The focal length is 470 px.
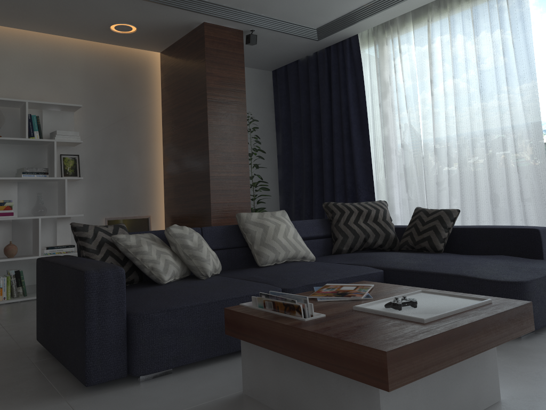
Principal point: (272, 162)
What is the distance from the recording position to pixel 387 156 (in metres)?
4.88

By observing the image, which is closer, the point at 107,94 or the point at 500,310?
the point at 500,310

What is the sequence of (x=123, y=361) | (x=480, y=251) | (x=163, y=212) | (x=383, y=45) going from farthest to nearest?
1. (x=163, y=212)
2. (x=383, y=45)
3. (x=480, y=251)
4. (x=123, y=361)

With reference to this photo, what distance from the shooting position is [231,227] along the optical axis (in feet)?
11.2

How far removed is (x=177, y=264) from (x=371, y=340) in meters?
1.68

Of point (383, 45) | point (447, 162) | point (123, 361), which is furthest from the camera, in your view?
point (383, 45)

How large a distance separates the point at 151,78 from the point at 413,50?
2909 mm

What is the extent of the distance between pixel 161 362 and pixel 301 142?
4.13 m

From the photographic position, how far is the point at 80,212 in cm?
483

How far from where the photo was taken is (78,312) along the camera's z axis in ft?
6.61

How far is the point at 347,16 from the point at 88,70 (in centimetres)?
277

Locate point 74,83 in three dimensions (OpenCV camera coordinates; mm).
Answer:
(-2072, -835, 4927)

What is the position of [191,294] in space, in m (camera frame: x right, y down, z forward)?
(-0.40, 0.65, 2.30)

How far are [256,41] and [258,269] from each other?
263 centimetres

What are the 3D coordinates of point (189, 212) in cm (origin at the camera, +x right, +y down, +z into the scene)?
(-84, 50, 477)

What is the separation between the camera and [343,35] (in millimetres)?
5154

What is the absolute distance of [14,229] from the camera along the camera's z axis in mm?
4456

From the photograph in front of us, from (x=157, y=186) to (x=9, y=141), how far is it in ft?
5.15

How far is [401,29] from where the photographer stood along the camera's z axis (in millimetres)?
4801

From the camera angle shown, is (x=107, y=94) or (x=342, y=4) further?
(x=107, y=94)

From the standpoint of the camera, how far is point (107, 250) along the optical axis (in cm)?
264

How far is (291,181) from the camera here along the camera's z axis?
6080 mm

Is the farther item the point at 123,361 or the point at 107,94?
the point at 107,94
